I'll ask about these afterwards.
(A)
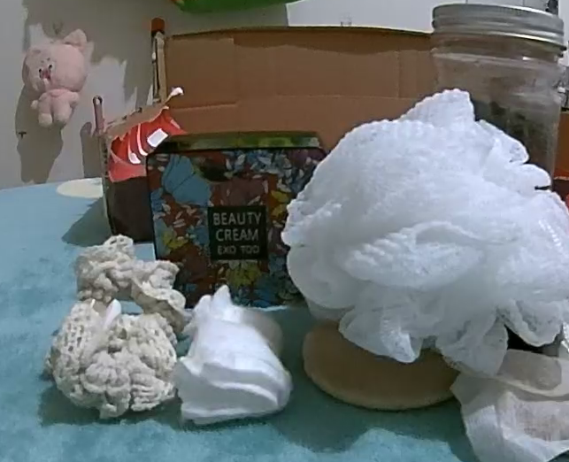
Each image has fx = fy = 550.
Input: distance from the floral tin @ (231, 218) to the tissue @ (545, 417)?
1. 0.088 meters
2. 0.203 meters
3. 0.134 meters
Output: 3
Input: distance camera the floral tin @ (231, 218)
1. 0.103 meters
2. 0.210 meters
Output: 2
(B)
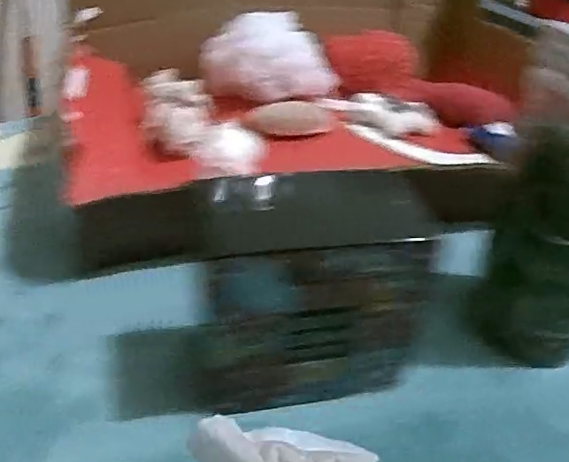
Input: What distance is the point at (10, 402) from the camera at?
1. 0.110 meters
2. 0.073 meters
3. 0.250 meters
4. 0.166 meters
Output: 4
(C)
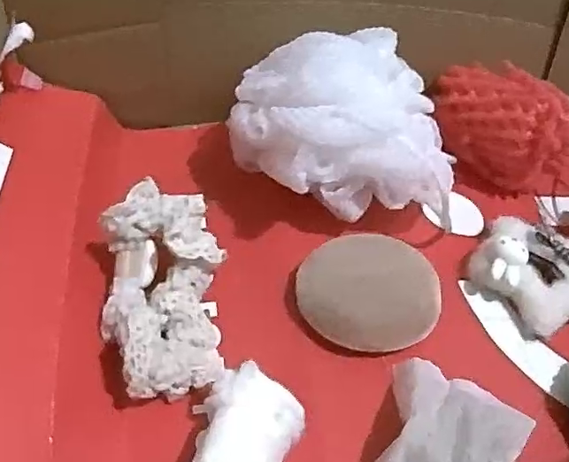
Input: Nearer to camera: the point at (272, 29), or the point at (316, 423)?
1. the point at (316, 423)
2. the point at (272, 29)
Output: 1
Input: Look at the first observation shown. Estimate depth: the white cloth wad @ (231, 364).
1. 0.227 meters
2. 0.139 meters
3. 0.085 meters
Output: 2
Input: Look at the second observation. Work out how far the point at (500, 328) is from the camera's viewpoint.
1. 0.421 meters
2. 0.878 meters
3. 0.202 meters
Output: 3
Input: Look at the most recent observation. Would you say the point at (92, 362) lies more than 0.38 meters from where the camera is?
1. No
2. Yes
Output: 1
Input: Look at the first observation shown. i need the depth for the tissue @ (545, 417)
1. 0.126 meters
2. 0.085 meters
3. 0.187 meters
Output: 1
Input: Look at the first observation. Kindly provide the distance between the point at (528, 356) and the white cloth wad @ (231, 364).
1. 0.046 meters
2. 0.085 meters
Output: 2
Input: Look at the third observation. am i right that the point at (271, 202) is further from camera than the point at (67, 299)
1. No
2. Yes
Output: 2
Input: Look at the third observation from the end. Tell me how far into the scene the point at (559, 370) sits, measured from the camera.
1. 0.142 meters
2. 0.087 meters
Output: 1
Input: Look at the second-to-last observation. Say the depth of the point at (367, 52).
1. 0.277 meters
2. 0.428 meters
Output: 2
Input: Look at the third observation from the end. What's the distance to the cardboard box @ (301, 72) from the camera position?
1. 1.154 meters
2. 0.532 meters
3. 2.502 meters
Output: 2
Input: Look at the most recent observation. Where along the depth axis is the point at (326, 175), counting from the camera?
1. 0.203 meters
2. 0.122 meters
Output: 1
